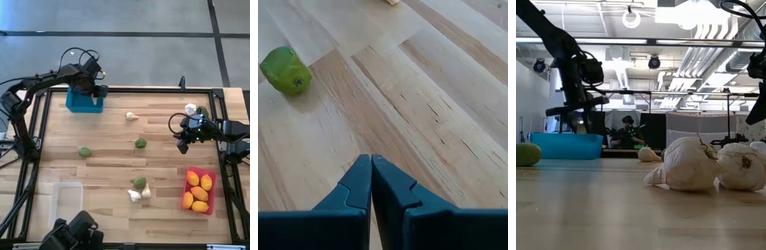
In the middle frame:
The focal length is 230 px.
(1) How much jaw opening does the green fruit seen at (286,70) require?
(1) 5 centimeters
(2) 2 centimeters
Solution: (1)
